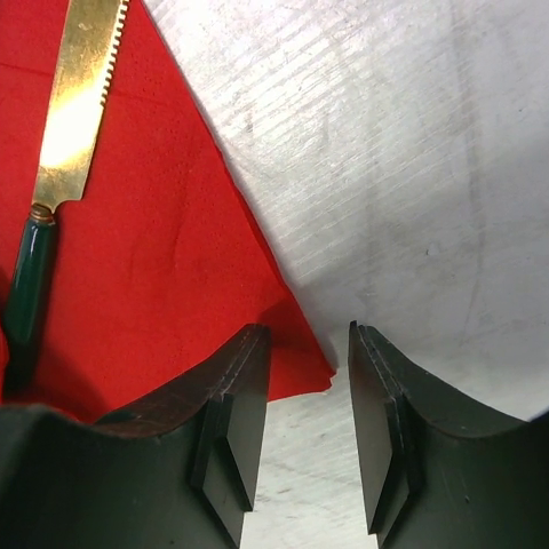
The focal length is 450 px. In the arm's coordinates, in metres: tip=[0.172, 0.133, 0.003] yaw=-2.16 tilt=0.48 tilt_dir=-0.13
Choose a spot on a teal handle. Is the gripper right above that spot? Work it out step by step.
Teal handle: pixel (23, 319)
Going straight down, the gripper lands at: (303, 324)
Offset right in the image ≈ -0.103 m
Offset up in the image ≈ -0.005 m
Image right, in the arm's axes = (cos(yaw), sin(yaw)) = (cos(-2.16), sin(-2.16)) = (-0.556, -0.831)
Image up, in the arm's axes = (-sin(yaw), cos(yaw)) = (0.831, -0.556)
Move = offset right × image right + offset up × image up = -0.103 × (-0.556, -0.831) + (-0.005) × (0.831, -0.556) = (0.053, 0.088) m
Goal = tip + move = (0.172, 0.133) + (0.053, 0.088) = (0.225, 0.221) m
Distance to move = √(0.053² + 0.088²) = 0.103 m
Lined up (within 0.02 m)? 0.103 ≥ 0.02, so no
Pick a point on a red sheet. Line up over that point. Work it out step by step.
Red sheet: pixel (166, 268)
Going straight down, the gripper lands at: (303, 324)
Offset right in the image ≈ -0.048 m
Offset up in the image ≈ 0.016 m
Image right, in the arm's axes = (cos(yaw), sin(yaw)) = (cos(-2.16), sin(-2.16)) = (-0.556, -0.831)
Image up, in the arm's axes = (-sin(yaw), cos(yaw)) = (0.831, -0.556)
Move = offset right × image right + offset up × image up = -0.048 × (-0.556, -0.831) + 0.016 × (0.831, -0.556) = (0.040, 0.031) m
Goal = tip + move = (0.172, 0.133) + (0.040, 0.031) = (0.212, 0.164) m
Distance to move = √(0.040² + 0.031²) = 0.051 m
Lined up before moving (within 0.02 m)? 0.051 ≥ 0.02, so no
